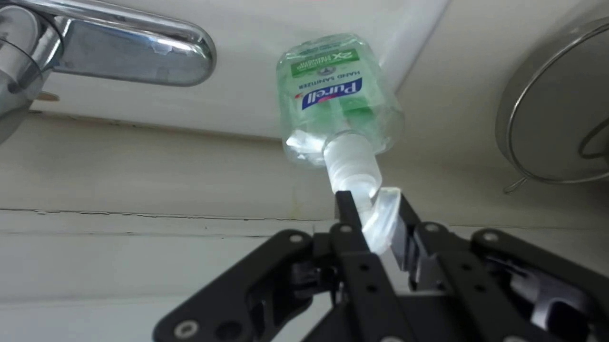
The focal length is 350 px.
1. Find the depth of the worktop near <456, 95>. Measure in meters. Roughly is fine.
0.38 meters
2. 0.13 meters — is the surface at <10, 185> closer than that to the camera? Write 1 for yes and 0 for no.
0
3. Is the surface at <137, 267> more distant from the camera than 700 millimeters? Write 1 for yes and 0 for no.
0
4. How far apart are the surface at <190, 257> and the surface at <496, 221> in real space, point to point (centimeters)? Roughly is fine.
37 centimeters
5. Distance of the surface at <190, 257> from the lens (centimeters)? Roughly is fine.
30 centimeters
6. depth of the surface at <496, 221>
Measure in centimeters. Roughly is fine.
45 centimeters
